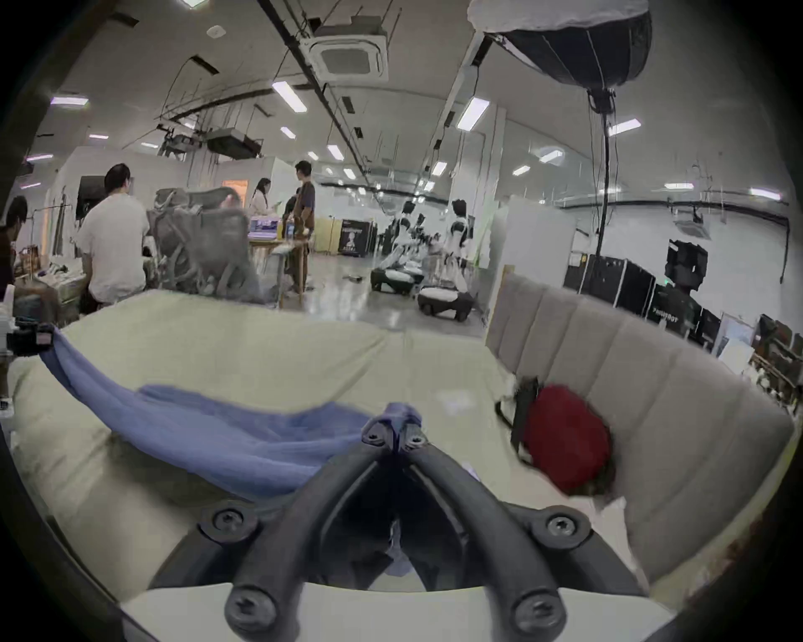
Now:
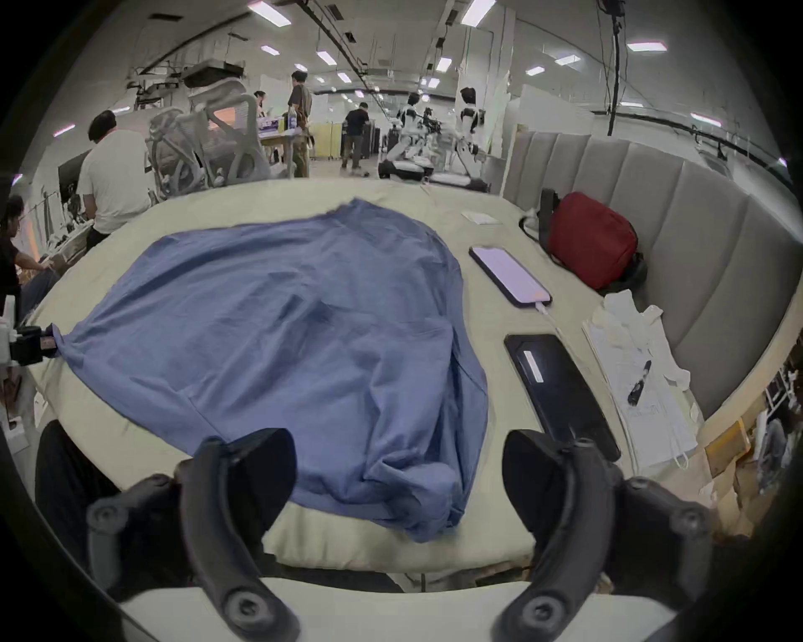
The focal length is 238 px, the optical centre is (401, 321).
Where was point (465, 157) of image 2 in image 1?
[453, 270]
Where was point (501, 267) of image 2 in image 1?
hidden
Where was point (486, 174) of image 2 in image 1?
[473, 287]
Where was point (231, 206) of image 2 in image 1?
[212, 350]
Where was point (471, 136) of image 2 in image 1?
[460, 250]
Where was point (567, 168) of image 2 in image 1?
[552, 333]
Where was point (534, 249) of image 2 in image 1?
[506, 446]
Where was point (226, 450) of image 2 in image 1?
on the gripper
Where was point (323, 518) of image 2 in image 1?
out of view
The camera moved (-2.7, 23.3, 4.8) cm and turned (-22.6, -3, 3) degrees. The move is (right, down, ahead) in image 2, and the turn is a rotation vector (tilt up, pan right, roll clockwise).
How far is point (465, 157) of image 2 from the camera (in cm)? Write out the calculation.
Same point in image 1: (453, 270)
Lens distortion: too large to triangulate
Estimated depth: about 235.5 cm
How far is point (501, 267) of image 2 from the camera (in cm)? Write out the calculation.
Same point in image 1: hidden, so can't triangulate
Estimated depth: about 35.2 cm
